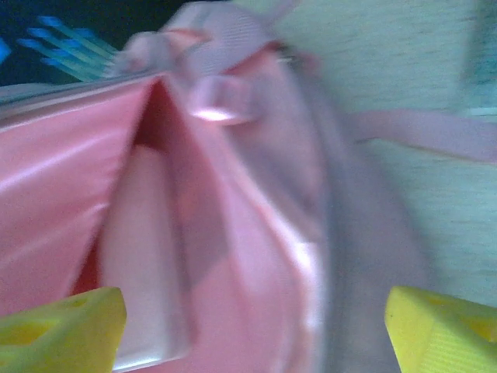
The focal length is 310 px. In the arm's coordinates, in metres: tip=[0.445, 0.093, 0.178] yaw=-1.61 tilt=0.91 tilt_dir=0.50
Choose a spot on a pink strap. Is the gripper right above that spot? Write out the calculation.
Pink strap: pixel (463, 137)
Where the gripper would land: (340, 292)
Error right in the image ≈ 0.071 m
Error up in the image ≈ 0.101 m
Image right, in the arm's axes = (cos(yaw), sin(yaw)) = (cos(-1.61), sin(-1.61)) = (-0.039, -0.999)
Image up, in the arm's axes = (-sin(yaw), cos(yaw)) = (0.999, -0.039)
Move = error right × image right + error up × image up = 0.071 × (-0.039, -0.999) + 0.101 × (0.999, -0.039) = (0.098, -0.075) m
Target = tip + move = (0.445, 0.093) + (0.098, -0.075) = (0.543, 0.018) m
Distance to move = √(0.098² + (-0.075)²) = 0.123 m
Lined up (within 0.02 m)? 0.123 ≥ 0.02, so no
